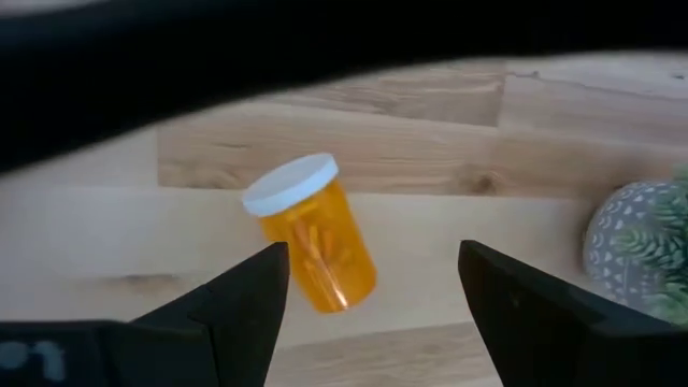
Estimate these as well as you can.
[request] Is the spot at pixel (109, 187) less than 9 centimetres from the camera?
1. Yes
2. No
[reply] 2. No
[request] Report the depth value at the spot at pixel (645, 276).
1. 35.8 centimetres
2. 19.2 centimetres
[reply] 2. 19.2 centimetres
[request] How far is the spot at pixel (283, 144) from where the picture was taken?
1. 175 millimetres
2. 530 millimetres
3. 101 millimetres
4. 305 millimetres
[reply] 1. 175 millimetres
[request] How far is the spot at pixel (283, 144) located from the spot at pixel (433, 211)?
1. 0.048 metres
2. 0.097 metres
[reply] 2. 0.097 metres
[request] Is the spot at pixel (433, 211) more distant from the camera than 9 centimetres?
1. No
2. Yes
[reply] 2. Yes
